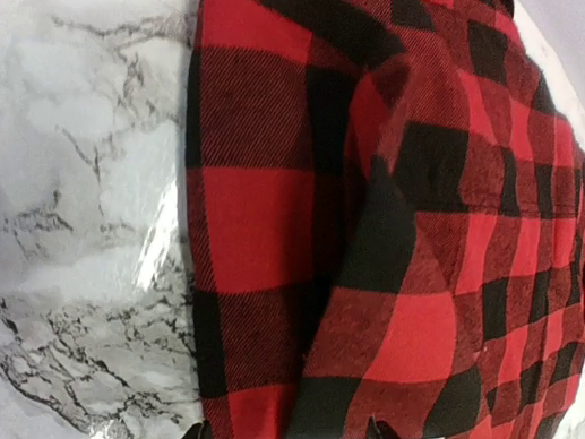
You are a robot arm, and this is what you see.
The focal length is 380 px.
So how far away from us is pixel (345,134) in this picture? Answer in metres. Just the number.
0.133

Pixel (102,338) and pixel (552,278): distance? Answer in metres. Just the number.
0.305

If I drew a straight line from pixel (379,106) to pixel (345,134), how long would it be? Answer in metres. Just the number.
0.016

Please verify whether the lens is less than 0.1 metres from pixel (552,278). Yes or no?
no

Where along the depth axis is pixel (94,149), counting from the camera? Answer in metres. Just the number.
0.104

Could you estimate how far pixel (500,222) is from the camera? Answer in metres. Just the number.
0.192

